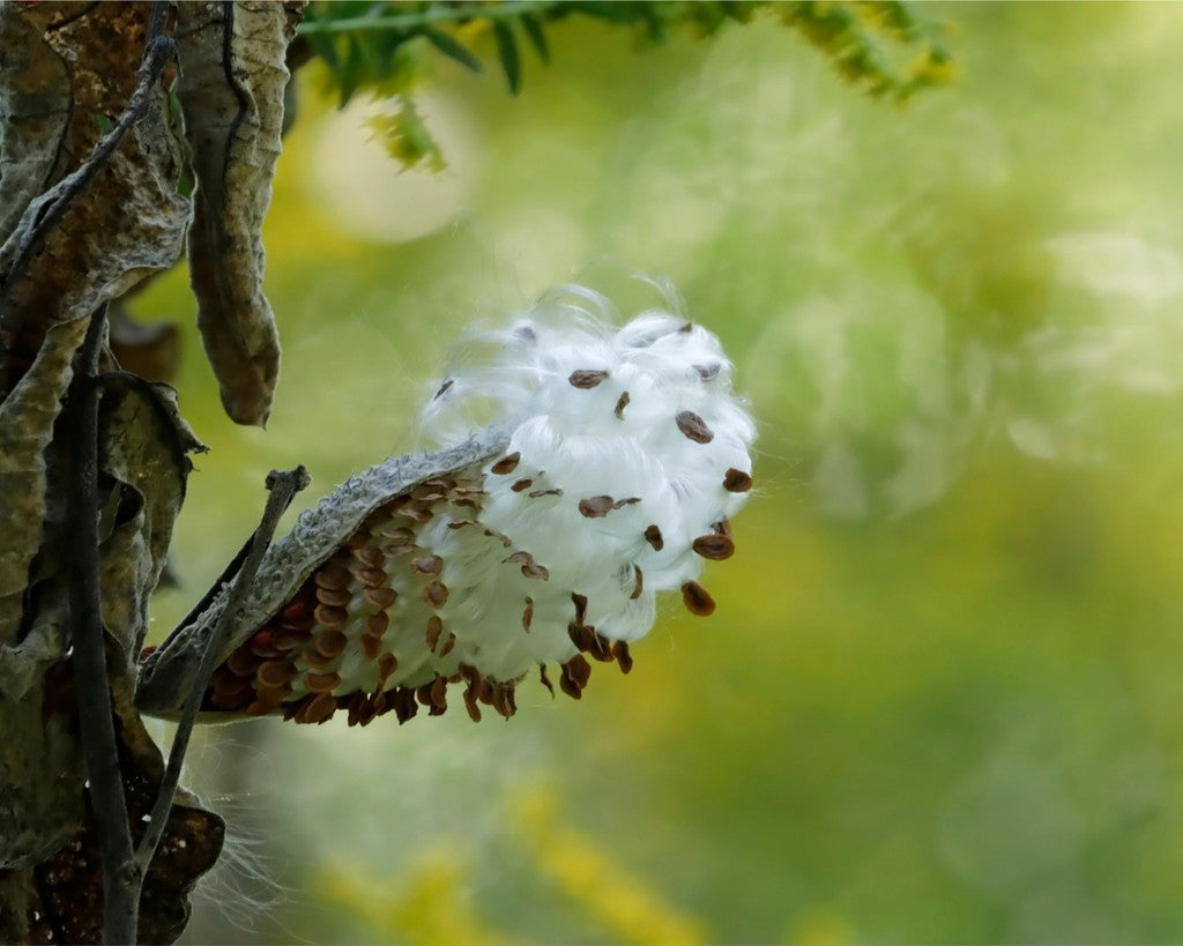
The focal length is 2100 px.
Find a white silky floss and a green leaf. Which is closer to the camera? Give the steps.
White silky floss: pixel (585, 482), depth ≈ 32.2 cm
Green leaf: pixel (508, 54), depth ≈ 52.5 cm
Depths: 32.2 < 52.5
Answer: white silky floss
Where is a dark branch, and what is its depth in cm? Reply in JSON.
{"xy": [214, 647], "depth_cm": 31.4}
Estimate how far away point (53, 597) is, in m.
0.307
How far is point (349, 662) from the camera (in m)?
0.324
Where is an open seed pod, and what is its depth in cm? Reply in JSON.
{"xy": [497, 534], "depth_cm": 32.2}
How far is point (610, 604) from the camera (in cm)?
33.1
